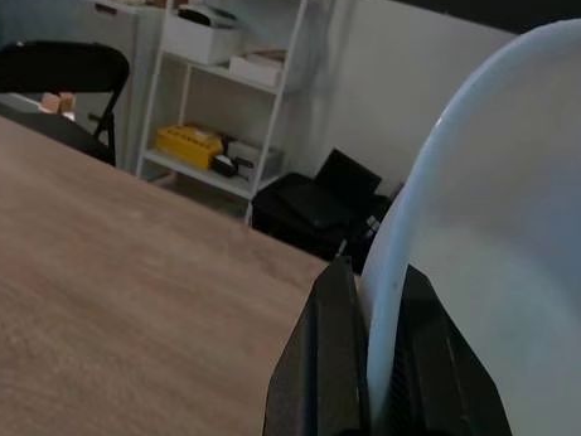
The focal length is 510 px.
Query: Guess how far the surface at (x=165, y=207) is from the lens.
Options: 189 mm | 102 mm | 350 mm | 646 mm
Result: 646 mm
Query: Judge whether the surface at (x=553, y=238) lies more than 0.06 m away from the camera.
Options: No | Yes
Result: Yes
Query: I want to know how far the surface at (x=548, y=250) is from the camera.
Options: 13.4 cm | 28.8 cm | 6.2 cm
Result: 13.4 cm
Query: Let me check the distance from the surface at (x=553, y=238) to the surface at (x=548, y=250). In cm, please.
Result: 0.3 cm
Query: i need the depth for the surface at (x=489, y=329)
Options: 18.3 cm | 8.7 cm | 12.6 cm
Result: 12.6 cm
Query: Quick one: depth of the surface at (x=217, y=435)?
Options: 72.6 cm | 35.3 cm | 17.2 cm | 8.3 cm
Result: 35.3 cm
